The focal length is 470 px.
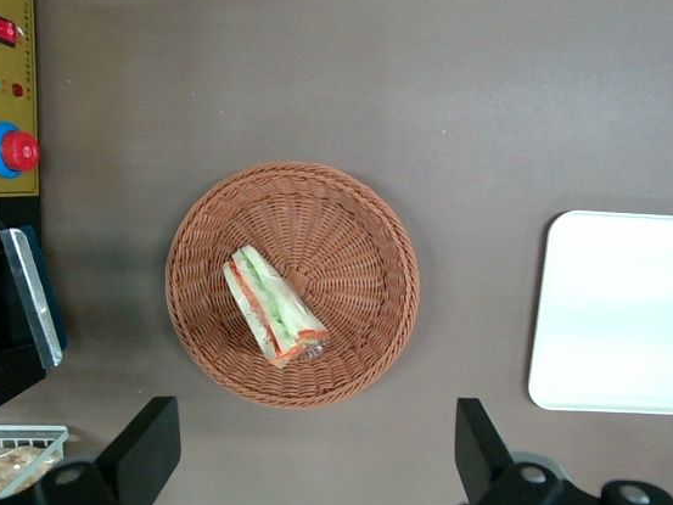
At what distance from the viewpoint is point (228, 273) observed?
56.1cm

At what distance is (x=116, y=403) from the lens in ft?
2.093

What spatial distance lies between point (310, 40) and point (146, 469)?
1.705 feet

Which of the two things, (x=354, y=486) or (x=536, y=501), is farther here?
(x=354, y=486)

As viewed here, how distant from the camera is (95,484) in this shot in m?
0.106

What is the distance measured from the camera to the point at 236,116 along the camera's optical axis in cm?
56.7

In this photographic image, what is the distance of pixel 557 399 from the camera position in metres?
0.614

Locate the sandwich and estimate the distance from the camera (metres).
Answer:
(273, 306), 0.513 metres

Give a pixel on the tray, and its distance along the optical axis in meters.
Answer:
[644,320], 0.592 meters

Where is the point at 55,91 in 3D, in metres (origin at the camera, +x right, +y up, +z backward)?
(-0.331, 0.190, -0.568)

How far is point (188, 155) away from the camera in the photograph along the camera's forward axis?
0.577 meters

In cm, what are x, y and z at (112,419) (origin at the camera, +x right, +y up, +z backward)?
(-30.0, -22.4, -64.2)

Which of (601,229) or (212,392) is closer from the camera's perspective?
(601,229)

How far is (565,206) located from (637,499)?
0.540 metres

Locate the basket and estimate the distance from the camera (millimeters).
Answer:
(207, 320), 590 millimeters

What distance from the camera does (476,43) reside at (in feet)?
1.779

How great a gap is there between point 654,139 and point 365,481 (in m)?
0.577

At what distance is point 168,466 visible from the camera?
0.144 m

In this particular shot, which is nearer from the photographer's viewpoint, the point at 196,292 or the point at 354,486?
the point at 196,292

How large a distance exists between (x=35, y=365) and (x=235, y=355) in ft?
0.750
